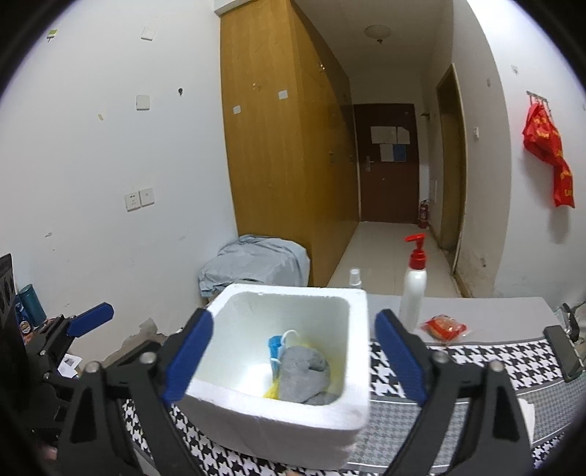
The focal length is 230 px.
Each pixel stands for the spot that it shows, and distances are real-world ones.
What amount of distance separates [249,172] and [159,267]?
0.867m

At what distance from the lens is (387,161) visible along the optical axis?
324.1 cm

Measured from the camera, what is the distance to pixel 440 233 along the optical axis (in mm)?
2404

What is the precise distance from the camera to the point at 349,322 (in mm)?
205

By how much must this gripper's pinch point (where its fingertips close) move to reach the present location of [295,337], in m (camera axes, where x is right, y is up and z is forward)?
(0.001, -0.078, 0.147)

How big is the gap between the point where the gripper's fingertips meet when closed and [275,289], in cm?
15.2

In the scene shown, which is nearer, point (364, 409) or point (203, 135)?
point (364, 409)

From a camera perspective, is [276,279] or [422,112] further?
[422,112]

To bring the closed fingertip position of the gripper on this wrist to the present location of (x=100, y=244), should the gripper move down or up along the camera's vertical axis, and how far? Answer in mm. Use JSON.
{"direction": "up", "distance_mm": 57}

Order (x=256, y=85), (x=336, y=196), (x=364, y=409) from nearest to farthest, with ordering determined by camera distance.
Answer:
(x=364, y=409), (x=256, y=85), (x=336, y=196)

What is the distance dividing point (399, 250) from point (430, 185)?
139.2cm

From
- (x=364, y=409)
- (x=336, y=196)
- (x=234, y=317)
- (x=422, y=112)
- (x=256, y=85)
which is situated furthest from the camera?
(x=422, y=112)

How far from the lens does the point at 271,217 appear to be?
1547 mm

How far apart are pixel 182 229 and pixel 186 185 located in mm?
265

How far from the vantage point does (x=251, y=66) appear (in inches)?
45.51

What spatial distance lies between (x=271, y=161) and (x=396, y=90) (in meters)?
3.007

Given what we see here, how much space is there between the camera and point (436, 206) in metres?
2.636

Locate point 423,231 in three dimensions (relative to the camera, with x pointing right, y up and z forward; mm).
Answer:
(1966, 262, 2989)

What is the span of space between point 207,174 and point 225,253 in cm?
55.4

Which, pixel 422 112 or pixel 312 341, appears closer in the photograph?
pixel 312 341

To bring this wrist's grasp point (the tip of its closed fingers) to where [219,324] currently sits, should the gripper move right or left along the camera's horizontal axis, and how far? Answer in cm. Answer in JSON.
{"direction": "left", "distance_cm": 8.5}

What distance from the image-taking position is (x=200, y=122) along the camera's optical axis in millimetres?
1201

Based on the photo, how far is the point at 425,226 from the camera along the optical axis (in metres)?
3.135

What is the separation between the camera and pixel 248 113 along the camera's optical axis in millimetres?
1308

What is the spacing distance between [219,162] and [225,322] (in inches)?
56.88

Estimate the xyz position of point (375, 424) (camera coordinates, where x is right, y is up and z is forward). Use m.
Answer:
(0.109, -0.234, 0.217)

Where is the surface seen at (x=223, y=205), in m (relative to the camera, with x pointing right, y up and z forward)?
(-0.502, 0.312, 1.531)
